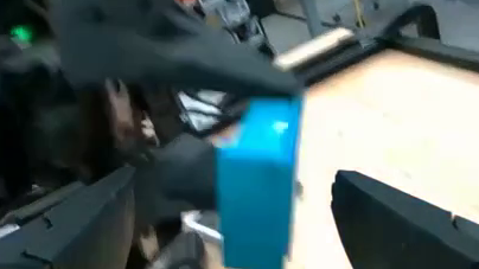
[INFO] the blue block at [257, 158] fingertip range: 2 cm
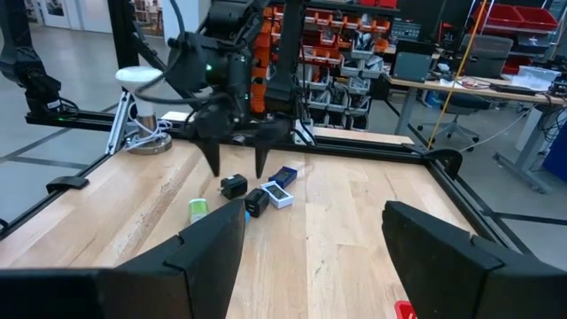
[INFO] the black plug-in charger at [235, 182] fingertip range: 42 cm
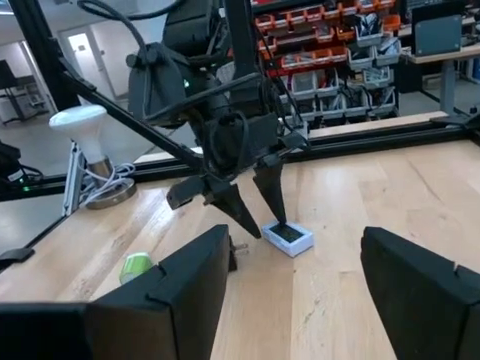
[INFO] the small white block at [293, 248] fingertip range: 26 cm
